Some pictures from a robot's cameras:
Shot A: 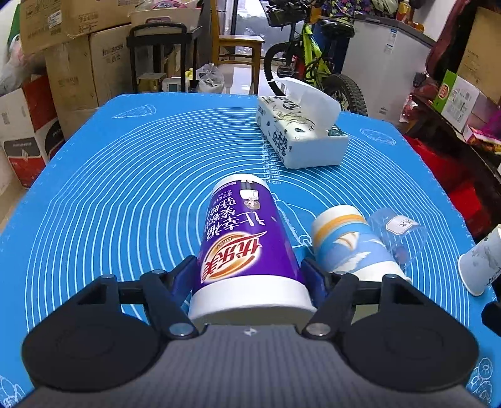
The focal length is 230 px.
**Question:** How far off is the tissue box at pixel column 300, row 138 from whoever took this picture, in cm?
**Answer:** 25.1 centimetres.

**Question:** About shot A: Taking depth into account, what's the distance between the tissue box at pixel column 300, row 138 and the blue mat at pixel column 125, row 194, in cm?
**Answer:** 20.2 centimetres.

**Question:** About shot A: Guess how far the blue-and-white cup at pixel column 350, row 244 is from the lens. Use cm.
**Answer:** 14.2 centimetres.

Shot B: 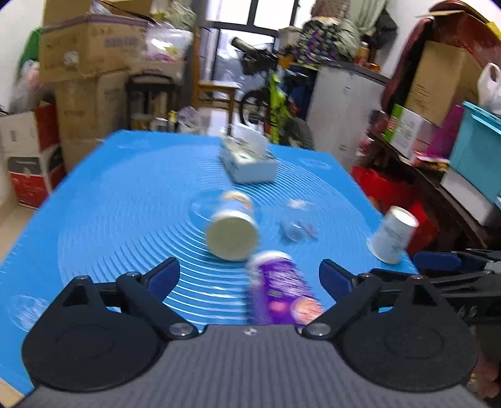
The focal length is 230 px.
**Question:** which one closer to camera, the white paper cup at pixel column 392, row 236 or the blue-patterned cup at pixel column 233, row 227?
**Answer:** The blue-patterned cup.

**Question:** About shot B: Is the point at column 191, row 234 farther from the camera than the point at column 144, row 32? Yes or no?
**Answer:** No.

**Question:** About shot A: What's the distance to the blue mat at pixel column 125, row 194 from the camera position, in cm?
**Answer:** 22.4 centimetres.

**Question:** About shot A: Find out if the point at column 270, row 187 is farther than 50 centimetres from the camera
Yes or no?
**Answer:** No.

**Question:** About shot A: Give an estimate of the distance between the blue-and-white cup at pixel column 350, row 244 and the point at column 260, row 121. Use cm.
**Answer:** 24.3 centimetres.

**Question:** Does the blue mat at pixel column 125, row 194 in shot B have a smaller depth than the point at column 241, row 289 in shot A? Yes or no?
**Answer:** No.

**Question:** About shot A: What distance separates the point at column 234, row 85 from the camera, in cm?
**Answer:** 164.5 centimetres.

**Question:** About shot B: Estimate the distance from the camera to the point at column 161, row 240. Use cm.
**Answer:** 29.2 centimetres.

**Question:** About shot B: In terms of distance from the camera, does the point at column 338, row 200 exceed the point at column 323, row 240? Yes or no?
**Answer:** Yes.

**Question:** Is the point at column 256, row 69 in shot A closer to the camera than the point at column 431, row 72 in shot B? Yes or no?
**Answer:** No.

